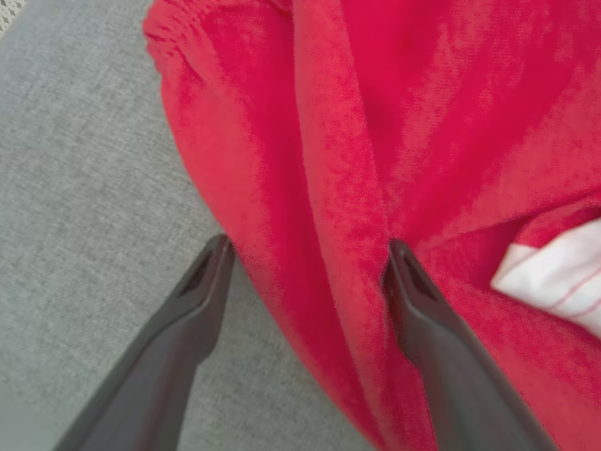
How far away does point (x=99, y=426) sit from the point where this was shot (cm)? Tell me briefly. The depth of point (x=99, y=426) is 6cm.
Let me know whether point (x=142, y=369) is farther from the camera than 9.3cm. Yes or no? No.
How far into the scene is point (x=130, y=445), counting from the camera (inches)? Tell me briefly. The range from the camera to point (x=130, y=445) is 2in.
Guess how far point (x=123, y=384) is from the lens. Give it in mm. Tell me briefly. The estimated depth of point (x=123, y=384) from the camera is 64mm.
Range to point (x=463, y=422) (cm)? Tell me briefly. The depth of point (x=463, y=422) is 6cm.
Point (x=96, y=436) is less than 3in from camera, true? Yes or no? Yes.
